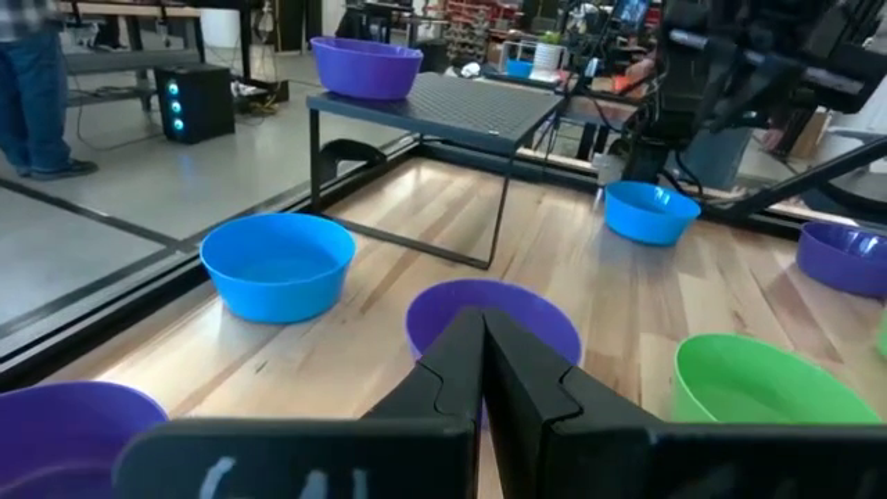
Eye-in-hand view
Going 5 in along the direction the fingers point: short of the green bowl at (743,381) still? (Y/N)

Y

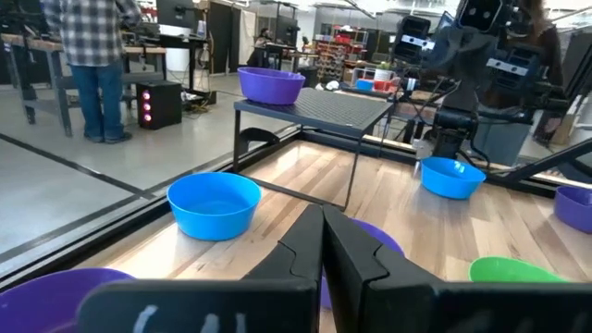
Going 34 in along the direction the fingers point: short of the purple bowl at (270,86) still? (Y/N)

N

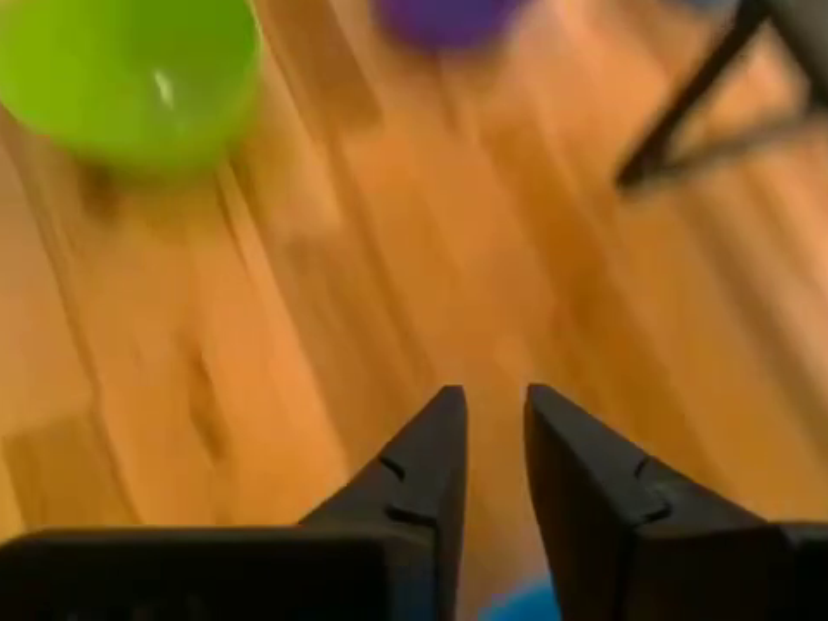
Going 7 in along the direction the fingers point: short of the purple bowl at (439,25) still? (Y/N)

Y

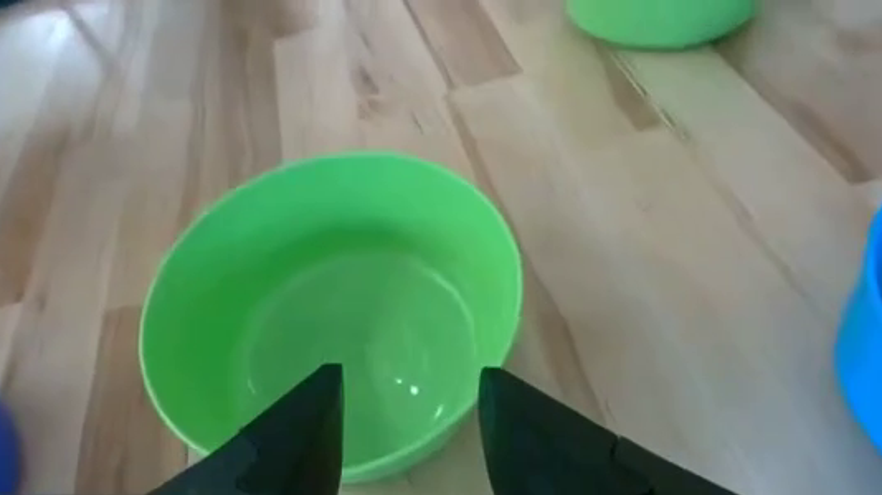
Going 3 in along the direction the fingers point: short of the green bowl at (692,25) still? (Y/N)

Y

